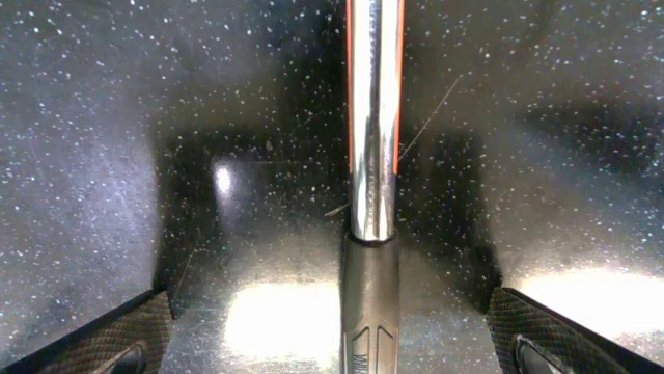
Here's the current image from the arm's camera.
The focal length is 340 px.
pixel (251, 20) distance from viewpoint ... 2.9 inches
sensor-to-pixel (299, 221) distance ... 3.6 inches
more remote of pixel (202, 90) and pixel (280, 315) ... Pixel (280, 315)
